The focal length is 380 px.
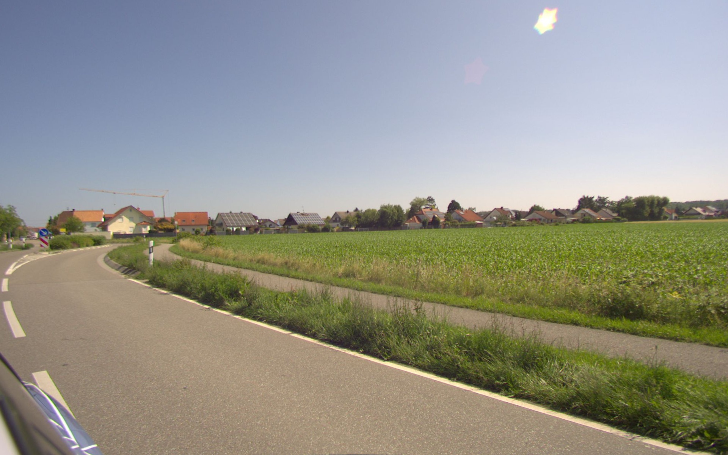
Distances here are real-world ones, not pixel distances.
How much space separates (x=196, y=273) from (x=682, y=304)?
10046mm

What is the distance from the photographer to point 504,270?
15.3 m

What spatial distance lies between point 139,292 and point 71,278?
518cm

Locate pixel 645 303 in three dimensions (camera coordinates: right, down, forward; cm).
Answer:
(514, 135, 677)

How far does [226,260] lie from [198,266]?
6.97 metres

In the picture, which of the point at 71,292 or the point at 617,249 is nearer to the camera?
the point at 71,292

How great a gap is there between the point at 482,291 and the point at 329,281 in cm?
460

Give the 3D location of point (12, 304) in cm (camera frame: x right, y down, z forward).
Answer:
(-708, 155, 774)

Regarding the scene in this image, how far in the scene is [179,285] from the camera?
9.72 meters

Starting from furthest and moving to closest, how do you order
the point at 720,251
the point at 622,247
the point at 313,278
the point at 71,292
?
the point at 622,247
the point at 720,251
the point at 313,278
the point at 71,292

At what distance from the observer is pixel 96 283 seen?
1121cm

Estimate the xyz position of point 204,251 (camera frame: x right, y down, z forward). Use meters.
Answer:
(-9.59, 1.51, 23.50)

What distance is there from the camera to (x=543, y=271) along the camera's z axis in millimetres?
15223

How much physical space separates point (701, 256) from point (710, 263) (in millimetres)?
1669

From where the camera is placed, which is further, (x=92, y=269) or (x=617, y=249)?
(x=617, y=249)

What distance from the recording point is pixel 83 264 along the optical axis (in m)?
17.6

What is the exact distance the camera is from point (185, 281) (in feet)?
31.5

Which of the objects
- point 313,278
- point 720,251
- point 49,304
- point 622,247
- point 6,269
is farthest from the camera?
point 622,247

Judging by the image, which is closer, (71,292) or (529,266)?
(71,292)

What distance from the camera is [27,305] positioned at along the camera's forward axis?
768 cm

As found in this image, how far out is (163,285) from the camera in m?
10.6

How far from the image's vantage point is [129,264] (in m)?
14.9

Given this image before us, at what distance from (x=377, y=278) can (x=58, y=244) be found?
1333 inches
